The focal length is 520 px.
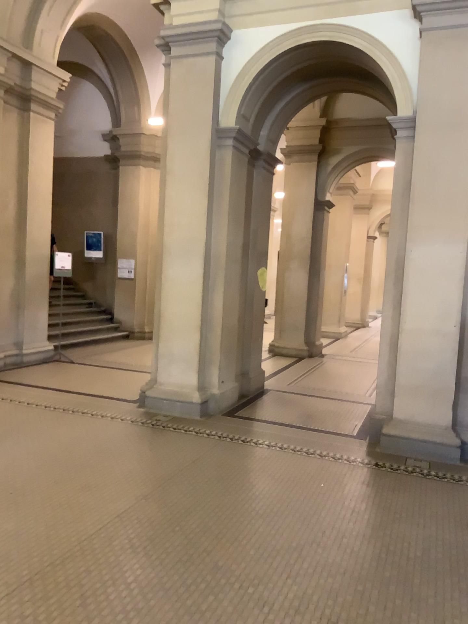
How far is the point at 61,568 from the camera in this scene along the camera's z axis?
9.01ft

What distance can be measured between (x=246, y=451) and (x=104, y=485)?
1.34m

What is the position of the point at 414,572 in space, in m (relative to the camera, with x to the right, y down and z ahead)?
(1.01, 1.49, 2.91)

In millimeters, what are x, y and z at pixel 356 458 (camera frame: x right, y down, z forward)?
(1082, 1349, 4605)

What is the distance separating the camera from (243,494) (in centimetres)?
377

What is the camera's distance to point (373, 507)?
370 centimetres

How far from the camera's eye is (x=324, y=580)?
279cm

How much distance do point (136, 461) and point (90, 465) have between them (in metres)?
0.37

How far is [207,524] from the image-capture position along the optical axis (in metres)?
3.31

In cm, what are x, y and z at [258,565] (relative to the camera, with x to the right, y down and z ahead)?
(14, 144, 289)

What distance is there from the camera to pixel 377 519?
11.5ft

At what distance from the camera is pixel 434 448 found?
464cm

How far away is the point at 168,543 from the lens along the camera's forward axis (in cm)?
305

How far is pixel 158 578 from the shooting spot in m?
2.71
